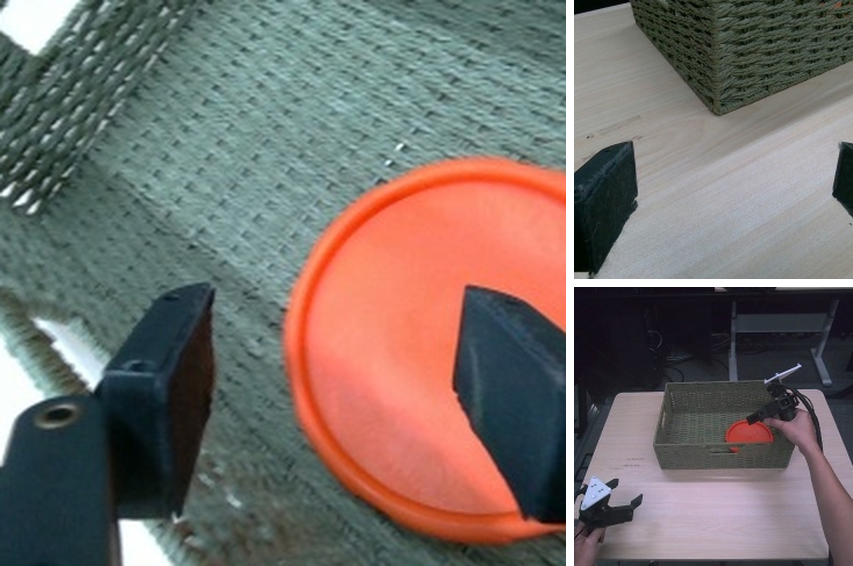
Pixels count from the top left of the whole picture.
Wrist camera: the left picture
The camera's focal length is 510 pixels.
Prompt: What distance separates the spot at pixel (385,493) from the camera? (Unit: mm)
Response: 197 mm

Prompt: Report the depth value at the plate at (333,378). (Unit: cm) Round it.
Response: 22 cm

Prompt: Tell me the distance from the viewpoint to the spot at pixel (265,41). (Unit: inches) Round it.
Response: 12 in

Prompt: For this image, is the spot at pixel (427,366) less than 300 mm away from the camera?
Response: Yes

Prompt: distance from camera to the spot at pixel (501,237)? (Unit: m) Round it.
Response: 0.21 m

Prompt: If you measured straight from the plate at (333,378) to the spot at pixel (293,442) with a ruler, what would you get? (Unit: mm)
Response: 42 mm

